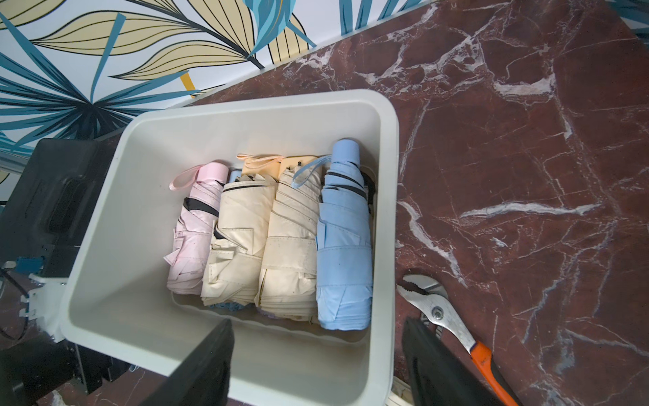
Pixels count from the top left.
How far must the fingertips go to be at the storage box at (x=294, y=364)? Spell it out.
one hundred eight millimetres
What's the along-axis gap between the gripper tips and the blue umbrella? Spell it out.
ninety-one millimetres
Which way, and how far, should the hand shift sideways to be centered on the blue umbrella? Spell it out.
right nineteen millimetres
